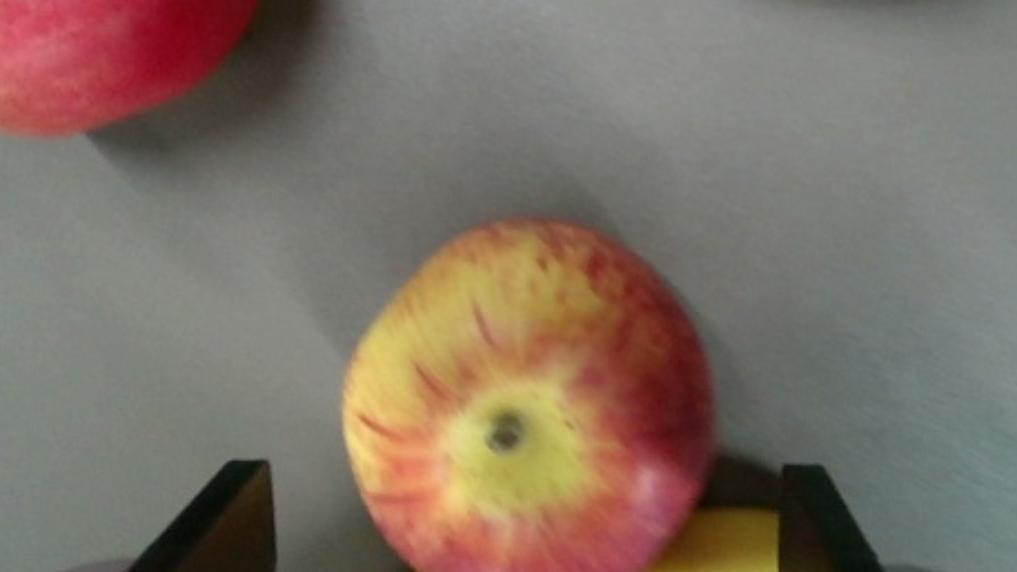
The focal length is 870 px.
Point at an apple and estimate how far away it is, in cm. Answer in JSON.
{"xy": [526, 395], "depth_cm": 15.4}
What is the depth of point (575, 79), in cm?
20.9
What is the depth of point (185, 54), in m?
0.167
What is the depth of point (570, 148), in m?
0.211
